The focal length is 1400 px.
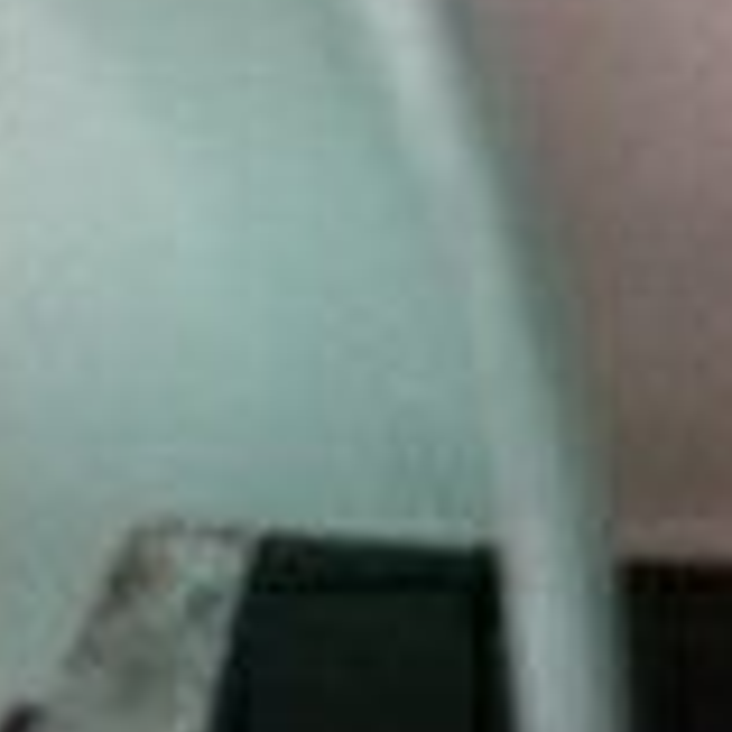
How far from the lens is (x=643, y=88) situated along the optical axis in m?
0.174

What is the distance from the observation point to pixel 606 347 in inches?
6.97

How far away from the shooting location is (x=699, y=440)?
0.567 ft

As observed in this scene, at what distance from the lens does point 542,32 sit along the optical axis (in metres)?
0.177

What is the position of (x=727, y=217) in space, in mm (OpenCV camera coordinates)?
(45, -18, 172)

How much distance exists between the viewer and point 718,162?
17.2 cm

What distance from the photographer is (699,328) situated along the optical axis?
17.3 centimetres

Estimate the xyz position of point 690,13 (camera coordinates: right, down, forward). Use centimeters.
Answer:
(3.9, -4.3, 17.1)

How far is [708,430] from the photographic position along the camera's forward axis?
173 mm

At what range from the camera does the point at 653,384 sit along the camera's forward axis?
175 millimetres

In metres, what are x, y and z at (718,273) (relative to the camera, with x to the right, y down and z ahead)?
(0.044, -0.012, 0.172)

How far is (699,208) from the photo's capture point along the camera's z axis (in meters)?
0.173
